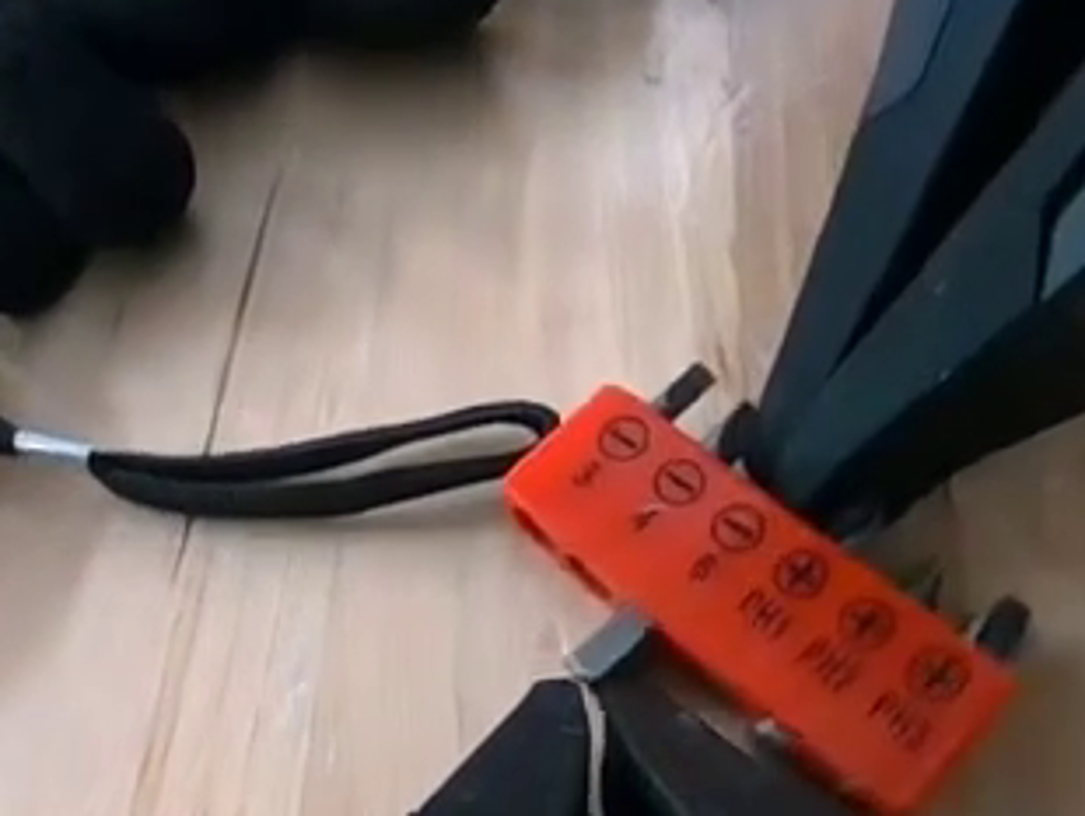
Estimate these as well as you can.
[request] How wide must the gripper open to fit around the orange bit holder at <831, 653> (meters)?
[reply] 0.017 m.
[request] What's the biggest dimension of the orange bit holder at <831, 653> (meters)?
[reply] 0.047 m.
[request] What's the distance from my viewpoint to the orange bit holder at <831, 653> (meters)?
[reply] 0.100 m.
